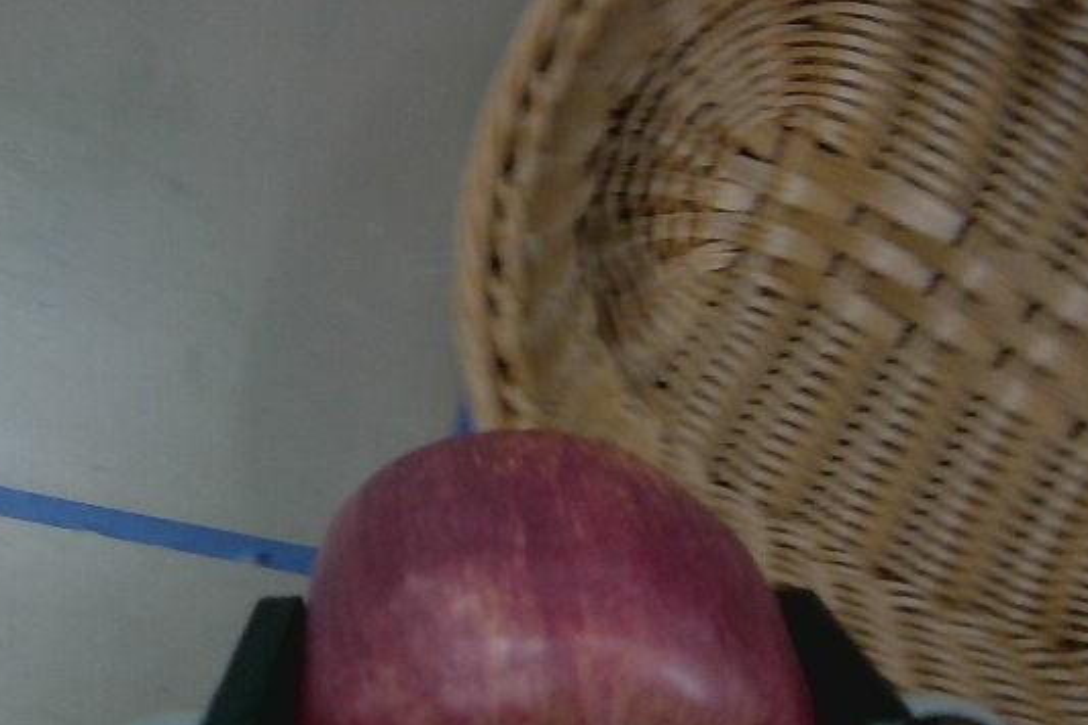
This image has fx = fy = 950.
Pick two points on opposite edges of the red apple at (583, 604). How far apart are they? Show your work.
Actual size ≈ 6.8 cm
Edge pixels: (309, 604), (774, 604)
Size in the image = 774 − 309 = 465 px
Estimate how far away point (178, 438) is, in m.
0.31
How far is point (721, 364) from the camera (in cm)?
29.4
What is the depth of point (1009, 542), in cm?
30.1
